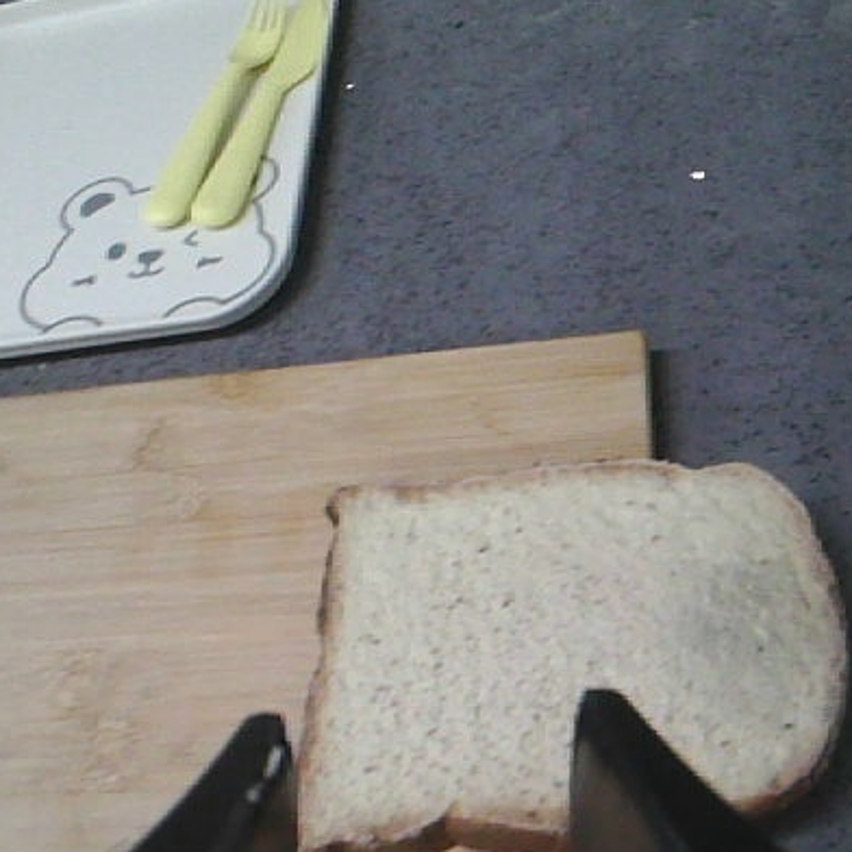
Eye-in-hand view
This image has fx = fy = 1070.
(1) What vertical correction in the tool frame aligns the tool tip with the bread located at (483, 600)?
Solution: 2.3 in down.
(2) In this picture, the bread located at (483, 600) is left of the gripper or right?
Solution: Right.
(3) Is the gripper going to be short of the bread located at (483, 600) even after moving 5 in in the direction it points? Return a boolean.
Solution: True
